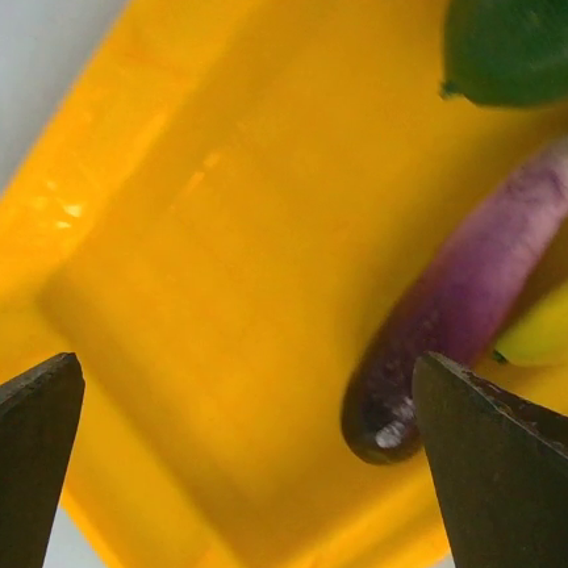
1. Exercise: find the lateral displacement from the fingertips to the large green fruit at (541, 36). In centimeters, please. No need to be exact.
It's 9 centimeters to the right.
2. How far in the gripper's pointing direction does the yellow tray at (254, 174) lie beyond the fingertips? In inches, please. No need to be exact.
Close to 6 inches.
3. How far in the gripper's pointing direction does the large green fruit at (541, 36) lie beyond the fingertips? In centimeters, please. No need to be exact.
10 centimeters.
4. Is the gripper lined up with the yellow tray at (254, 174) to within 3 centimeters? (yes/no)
No.
